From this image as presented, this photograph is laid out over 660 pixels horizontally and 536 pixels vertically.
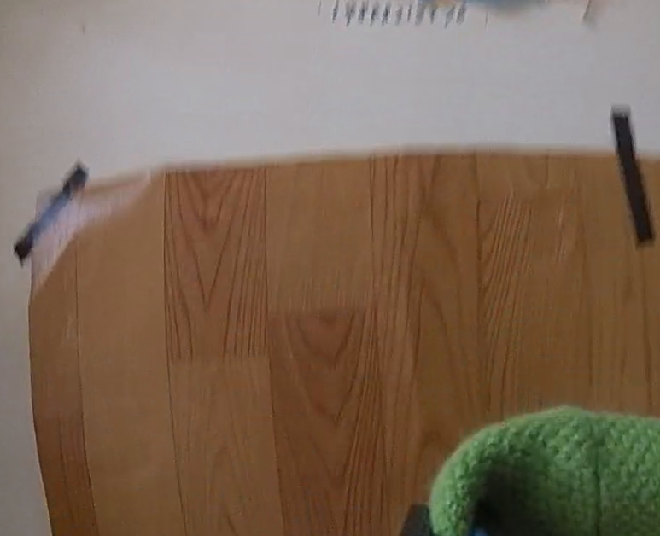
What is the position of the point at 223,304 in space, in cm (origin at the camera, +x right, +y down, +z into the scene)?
(-9.3, 2.9, 55.0)

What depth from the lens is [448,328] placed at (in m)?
0.527

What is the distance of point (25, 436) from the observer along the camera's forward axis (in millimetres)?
574

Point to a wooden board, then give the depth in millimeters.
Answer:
(445,365), 525 millimeters

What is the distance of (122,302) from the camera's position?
56.1cm

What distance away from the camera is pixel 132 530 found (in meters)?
0.544

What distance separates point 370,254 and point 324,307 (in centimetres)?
5.8

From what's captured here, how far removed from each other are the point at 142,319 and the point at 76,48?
28.9 cm

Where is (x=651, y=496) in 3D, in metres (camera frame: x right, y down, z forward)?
(0.074, 0.052, 0.127)

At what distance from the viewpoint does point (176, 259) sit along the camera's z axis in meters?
0.558

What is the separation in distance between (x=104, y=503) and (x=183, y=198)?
28.8 centimetres

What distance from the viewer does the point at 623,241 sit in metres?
0.515

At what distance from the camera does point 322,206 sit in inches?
21.54

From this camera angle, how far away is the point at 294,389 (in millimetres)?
537

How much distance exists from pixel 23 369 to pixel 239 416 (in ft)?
0.764
